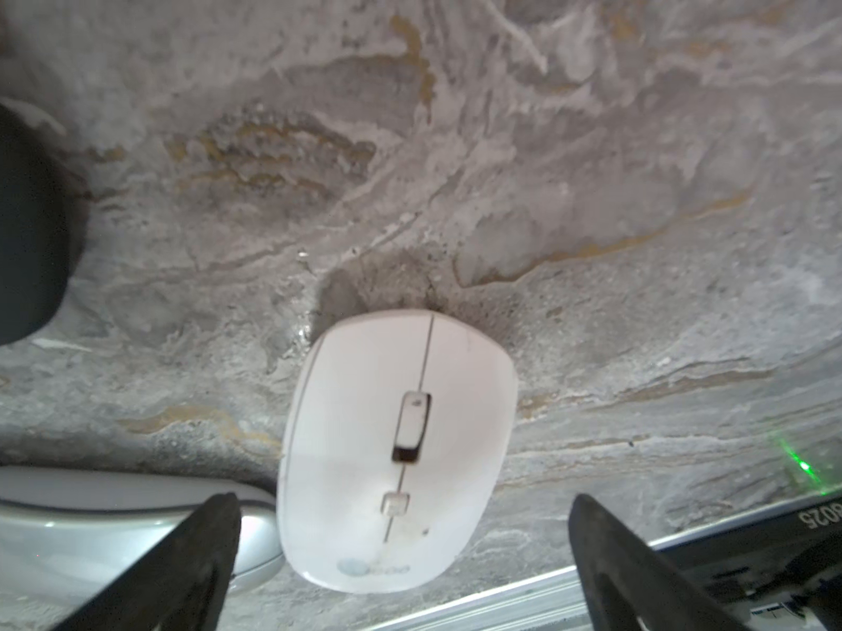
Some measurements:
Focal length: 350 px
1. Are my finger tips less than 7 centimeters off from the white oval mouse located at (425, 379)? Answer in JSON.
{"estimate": true}
